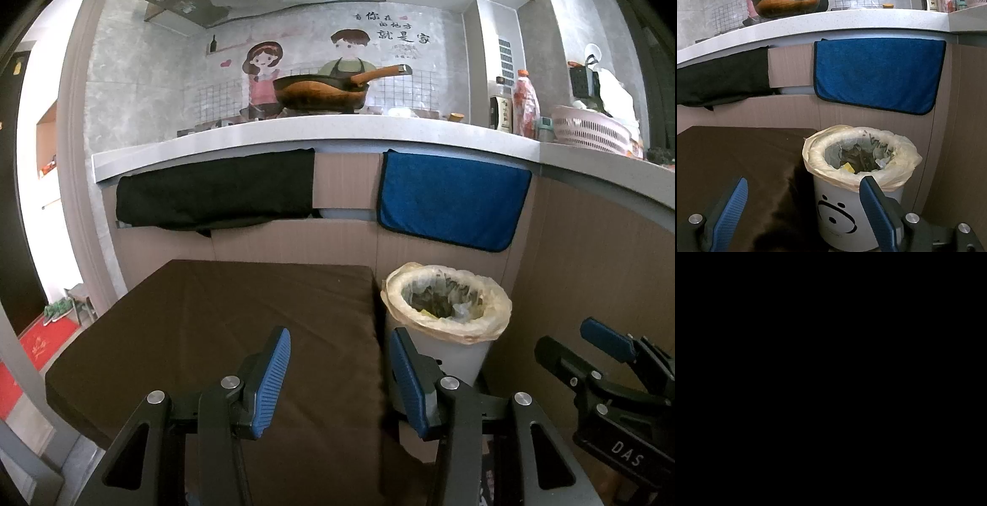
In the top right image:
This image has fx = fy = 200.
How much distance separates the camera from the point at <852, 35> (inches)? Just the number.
20.1
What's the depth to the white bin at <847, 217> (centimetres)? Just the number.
40.4
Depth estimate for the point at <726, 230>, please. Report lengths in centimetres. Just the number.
7.3
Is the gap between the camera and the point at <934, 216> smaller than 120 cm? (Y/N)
Y
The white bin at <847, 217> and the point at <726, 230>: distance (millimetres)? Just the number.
375
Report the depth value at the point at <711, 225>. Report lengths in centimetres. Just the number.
6.4
